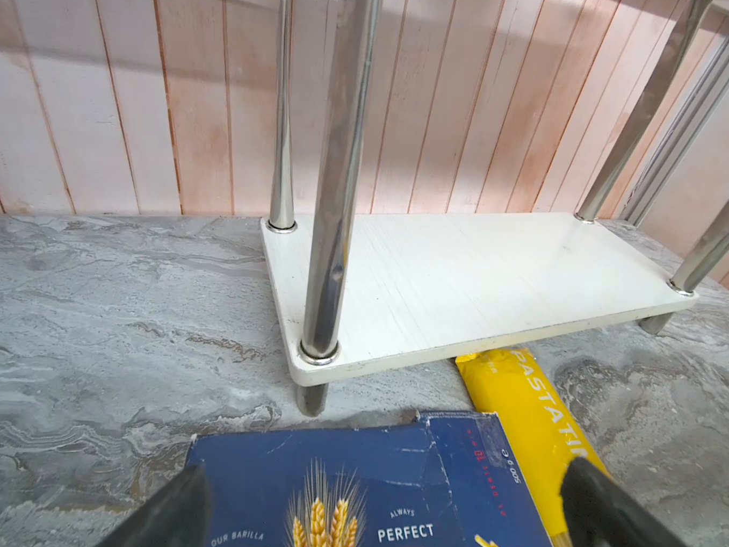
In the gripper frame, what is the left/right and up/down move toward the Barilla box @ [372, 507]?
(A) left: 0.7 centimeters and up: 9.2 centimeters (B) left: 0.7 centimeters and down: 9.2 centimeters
B
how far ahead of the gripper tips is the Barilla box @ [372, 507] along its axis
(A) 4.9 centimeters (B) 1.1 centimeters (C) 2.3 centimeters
A
